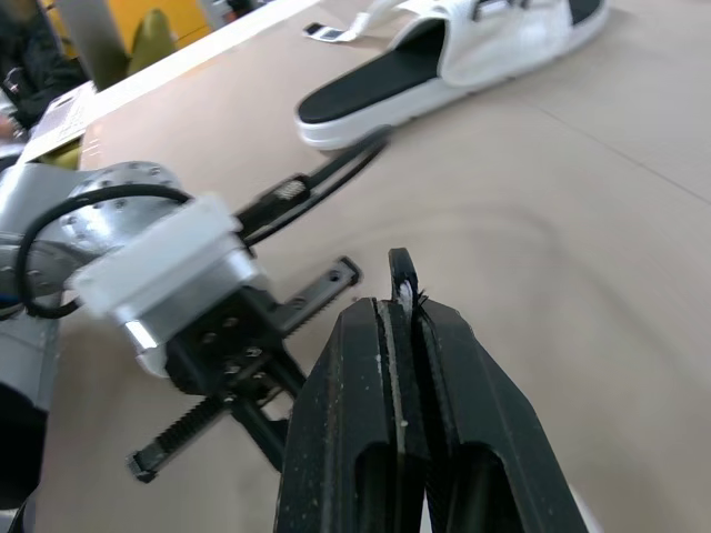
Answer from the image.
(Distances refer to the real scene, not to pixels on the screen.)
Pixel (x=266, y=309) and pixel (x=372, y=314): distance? roughly 9.6 cm
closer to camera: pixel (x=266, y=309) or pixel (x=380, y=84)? pixel (x=266, y=309)
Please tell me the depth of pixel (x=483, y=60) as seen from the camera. roughly 31.1 cm
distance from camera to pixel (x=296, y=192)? roughly 15.4 cm
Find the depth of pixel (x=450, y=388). roughly 6.3 cm
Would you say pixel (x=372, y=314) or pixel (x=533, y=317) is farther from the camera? pixel (x=533, y=317)
